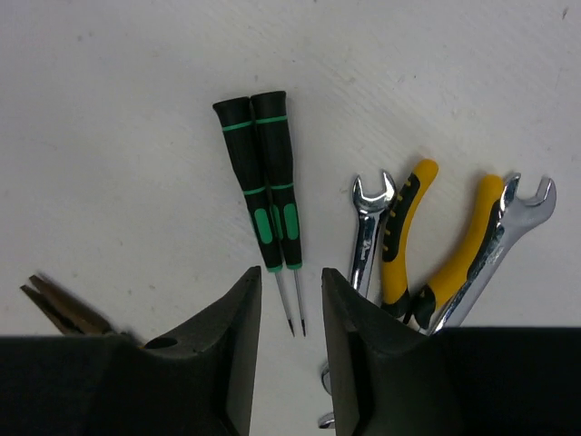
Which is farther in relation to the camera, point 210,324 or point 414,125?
point 414,125

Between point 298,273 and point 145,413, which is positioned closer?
point 145,413

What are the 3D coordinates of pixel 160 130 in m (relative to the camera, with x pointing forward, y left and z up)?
(0.194, 0.074, 0.049)

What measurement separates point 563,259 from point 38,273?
0.319m

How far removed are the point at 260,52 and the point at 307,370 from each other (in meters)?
0.194

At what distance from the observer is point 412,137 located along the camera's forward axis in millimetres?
190

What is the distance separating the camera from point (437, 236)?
0.205 metres

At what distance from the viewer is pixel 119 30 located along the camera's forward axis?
180mm

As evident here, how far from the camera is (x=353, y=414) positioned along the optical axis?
2.65 inches

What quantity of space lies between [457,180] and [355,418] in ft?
0.530

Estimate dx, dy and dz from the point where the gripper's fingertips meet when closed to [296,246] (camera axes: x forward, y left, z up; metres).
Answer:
(0.053, -0.003, 0.009)

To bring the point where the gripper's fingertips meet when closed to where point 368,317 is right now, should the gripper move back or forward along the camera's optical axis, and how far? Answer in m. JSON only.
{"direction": "back", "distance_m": 0.058}

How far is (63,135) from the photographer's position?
197 millimetres

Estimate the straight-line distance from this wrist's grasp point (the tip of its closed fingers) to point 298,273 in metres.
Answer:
0.067

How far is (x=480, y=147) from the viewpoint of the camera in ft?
0.624

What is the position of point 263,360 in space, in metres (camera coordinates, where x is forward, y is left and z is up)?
(0.234, 0.021, -0.092)

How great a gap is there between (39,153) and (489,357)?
0.239m

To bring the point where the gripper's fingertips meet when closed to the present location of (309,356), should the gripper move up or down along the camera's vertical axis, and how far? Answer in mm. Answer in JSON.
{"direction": "down", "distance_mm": 65}

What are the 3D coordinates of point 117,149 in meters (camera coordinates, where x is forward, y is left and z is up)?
(0.198, 0.099, 0.040)

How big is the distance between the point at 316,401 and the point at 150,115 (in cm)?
20.9

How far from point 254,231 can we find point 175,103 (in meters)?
0.081

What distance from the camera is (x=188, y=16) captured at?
177mm

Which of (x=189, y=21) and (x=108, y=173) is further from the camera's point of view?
(x=108, y=173)

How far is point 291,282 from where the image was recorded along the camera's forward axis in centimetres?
21.7

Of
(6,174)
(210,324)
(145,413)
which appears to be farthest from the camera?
(6,174)

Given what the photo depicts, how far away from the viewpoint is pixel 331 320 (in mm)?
102

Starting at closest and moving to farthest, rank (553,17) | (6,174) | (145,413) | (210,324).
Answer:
(145,413), (210,324), (553,17), (6,174)
